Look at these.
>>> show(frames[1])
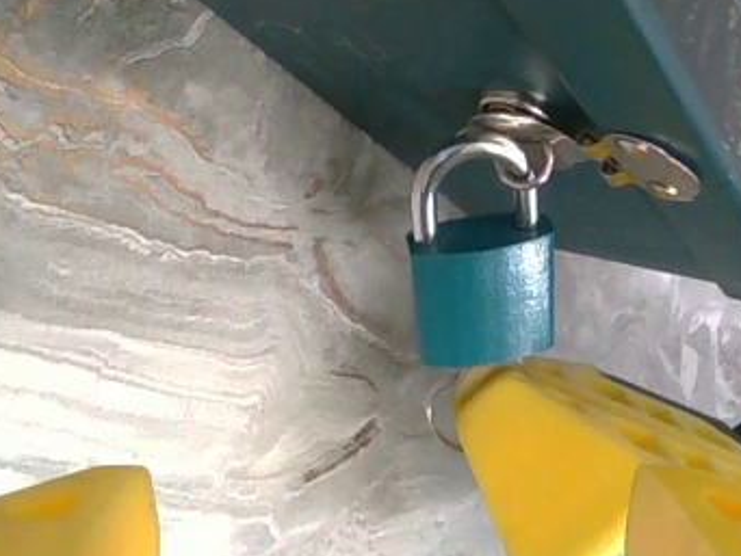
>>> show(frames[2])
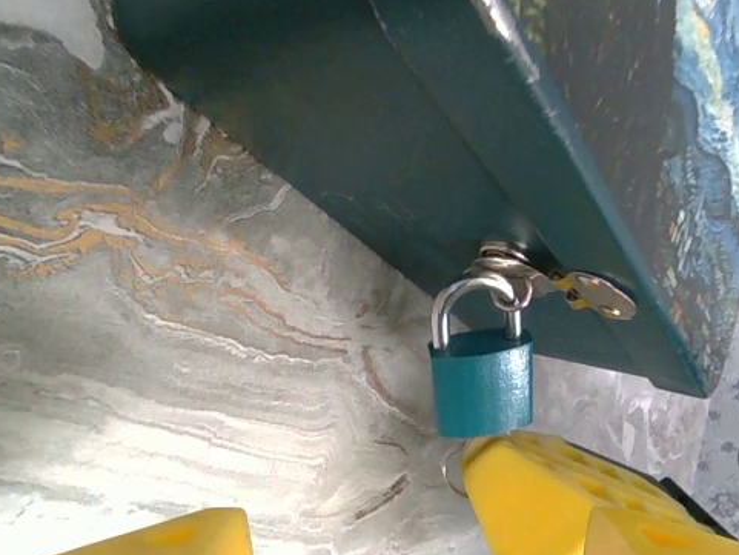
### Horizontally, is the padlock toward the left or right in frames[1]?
right

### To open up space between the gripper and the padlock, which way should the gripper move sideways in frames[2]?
left

